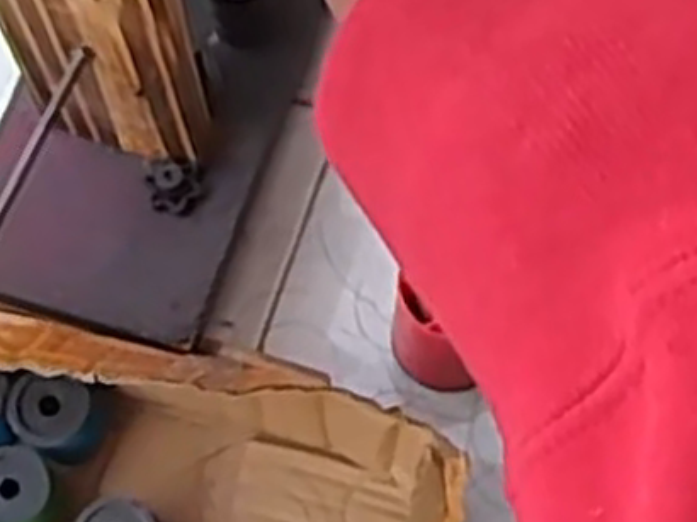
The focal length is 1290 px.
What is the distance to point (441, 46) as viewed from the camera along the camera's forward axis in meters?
0.190

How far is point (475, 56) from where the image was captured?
0.188 m

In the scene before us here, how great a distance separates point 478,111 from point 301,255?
600 mm

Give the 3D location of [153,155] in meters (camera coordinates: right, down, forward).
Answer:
(-0.107, -0.057, 0.721)

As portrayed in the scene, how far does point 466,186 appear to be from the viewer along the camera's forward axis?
190mm

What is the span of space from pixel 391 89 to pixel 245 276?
0.592 metres

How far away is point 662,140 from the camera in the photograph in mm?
176

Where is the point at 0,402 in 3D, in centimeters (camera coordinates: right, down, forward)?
(-18.8, 7.7, 69.3)

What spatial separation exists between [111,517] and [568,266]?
0.533 metres

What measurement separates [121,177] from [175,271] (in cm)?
6.8

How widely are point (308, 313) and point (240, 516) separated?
0.423 feet

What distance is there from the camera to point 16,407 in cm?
68.7

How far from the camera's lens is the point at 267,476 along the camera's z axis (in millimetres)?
724

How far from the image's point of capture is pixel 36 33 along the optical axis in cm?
64.6

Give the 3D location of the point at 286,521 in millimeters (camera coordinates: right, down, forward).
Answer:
(-35, 146, 712)

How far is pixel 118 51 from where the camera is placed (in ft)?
2.097

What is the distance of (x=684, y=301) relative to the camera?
0.532 ft
